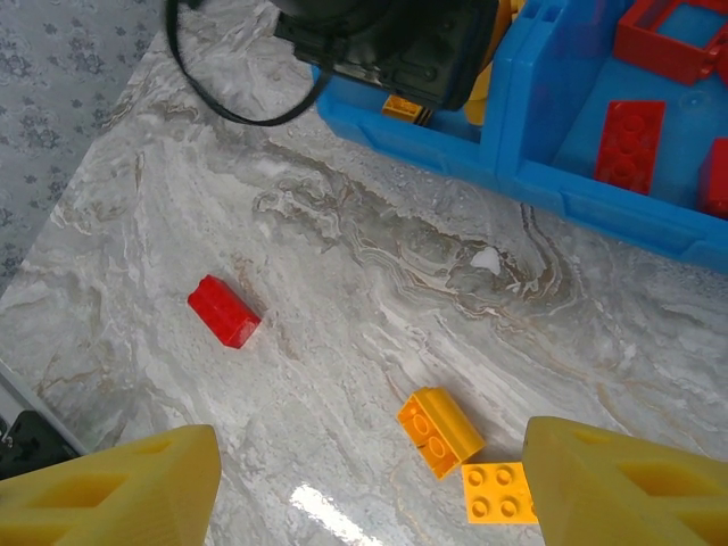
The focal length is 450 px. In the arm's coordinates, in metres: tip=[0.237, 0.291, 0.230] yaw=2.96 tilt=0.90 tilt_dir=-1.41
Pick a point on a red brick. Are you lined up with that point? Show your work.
Red brick: at (224, 311)
Spot straight below the gripper: (506, 447)
Gap right in the picture: about -0.208 m
Gap up in the picture: about 0.109 m
Picture right, in the arm's axes = (cos(yaw), sin(yaw)) = (cos(2.96), sin(2.96)) = (-0.984, 0.181)
Picture up, in the arm's axes = (-sin(yaw), cos(yaw)) = (-0.181, -0.984)
Move = gap right * picture right + gap up * picture up = -0.208 * (-0.984, 0.181) + 0.109 * (-0.181, -0.984) = (0.185, -0.145) m
New position = tip + move = (0.237, 0.291) + (0.185, -0.145) = (0.422, 0.146) m
Length of the move = sqrt(0.185^2 + (-0.145)^2) = 0.235 m
Lined up (within 0.02 m)? 0.235 >= 0.02, so no
